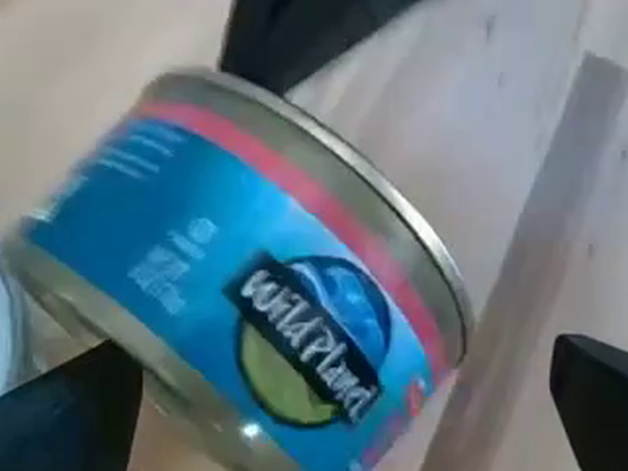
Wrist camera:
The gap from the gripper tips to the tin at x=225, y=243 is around 3.4 cm.
